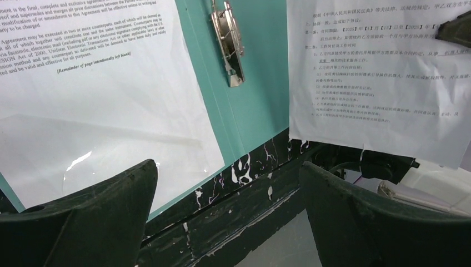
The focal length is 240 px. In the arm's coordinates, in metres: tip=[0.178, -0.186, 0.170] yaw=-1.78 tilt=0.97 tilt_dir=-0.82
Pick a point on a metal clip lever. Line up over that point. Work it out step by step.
Metal clip lever: pixel (228, 33)
Where the gripper would land: (139, 137)
Gap right in the picture ≈ 0.113 m
Gap up in the picture ≈ 0.127 m
Picture right, in the arm's axes = (cos(yaw), sin(yaw)) = (cos(-1.78), sin(-1.78)) = (-0.208, -0.978)
Picture up, in the arm's axes = (-sin(yaw), cos(yaw)) = (0.978, -0.208)
Move = gap right × picture right + gap up × picture up = 0.113 × (-0.208, -0.978) + 0.127 × (0.978, -0.208) = (0.101, -0.137) m
Goal = tip + move = (0.178, -0.186) + (0.101, -0.137) = (0.279, -0.323) m
Length of the move = √(0.101² + (-0.137)²) = 0.170 m
Lined up already (within 0.02 m)? 0.170 ≥ 0.02, so no
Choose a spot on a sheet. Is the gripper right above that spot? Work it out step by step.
Sheet: pixel (380, 78)
Where the gripper would land: (139, 137)
Gap right in the picture ≈ 0.217 m
Gap up in the picture ≈ 0.067 m
Picture right, in the arm's axes = (cos(yaw), sin(yaw)) = (cos(-1.78), sin(-1.78)) = (-0.208, -0.978)
Picture up, in the arm's axes = (-sin(yaw), cos(yaw)) = (0.978, -0.208)
Move = gap right × picture right + gap up × picture up = 0.217 × (-0.208, -0.978) + 0.067 × (0.978, -0.208) = (0.020, -0.226) m
Goal = tip + move = (0.178, -0.186) + (0.020, -0.226) = (0.198, -0.412) m
Length of the move = √(0.020² + (-0.226)²) = 0.227 m
Lined up (within 0.02 m)? 0.227 ≥ 0.02, so no
